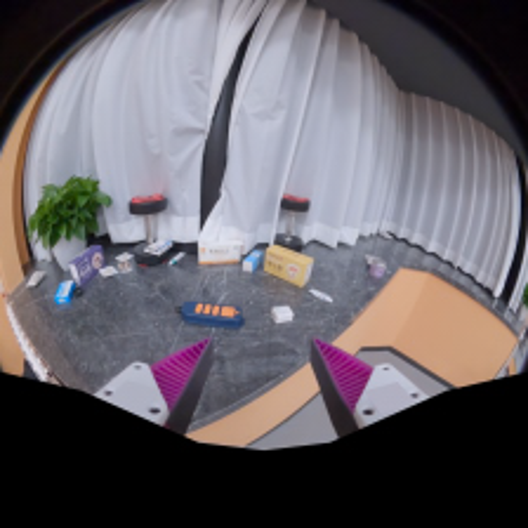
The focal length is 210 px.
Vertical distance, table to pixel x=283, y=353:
0.0 in
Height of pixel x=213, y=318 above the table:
1.1 in
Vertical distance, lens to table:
16.1 in
